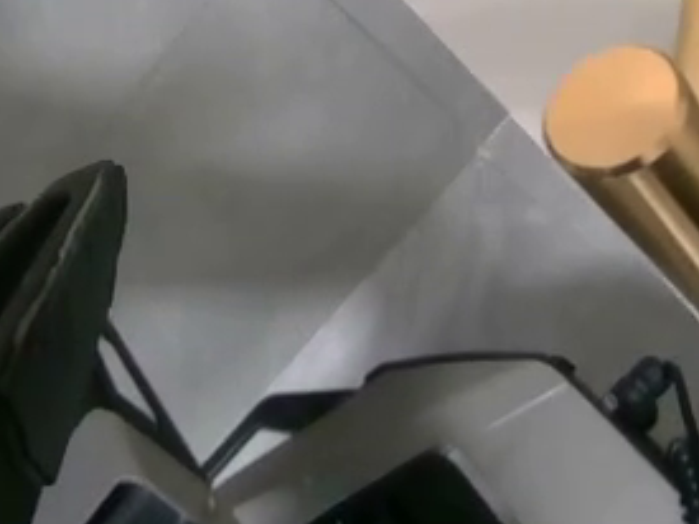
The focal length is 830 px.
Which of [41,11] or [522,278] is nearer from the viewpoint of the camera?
[41,11]

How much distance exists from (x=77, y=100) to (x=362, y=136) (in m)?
0.274

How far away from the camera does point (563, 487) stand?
69.3 centimetres

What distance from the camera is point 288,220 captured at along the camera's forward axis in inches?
34.23

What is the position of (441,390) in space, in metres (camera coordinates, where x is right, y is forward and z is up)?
(0.083, 0.751, -0.114)

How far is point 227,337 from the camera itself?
980 millimetres

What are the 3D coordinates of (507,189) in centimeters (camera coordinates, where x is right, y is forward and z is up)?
(17.6, 91.4, 8.1)

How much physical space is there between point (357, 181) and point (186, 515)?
1.522 feet

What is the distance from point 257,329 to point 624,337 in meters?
0.418

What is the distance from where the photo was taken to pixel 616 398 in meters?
0.726

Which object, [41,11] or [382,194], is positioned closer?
[41,11]

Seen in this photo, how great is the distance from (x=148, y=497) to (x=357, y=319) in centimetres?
56.0

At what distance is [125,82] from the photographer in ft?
2.234

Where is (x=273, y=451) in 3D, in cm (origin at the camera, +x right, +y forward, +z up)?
(-7.3, 82.6, -18.3)

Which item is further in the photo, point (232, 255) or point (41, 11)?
point (232, 255)

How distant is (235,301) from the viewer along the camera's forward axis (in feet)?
3.066

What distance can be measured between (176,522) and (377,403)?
1.117 ft

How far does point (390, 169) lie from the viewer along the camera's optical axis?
87.0cm

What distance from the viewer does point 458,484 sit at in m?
0.733

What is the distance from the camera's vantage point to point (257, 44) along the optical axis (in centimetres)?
70.1

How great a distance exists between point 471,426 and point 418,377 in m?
0.068
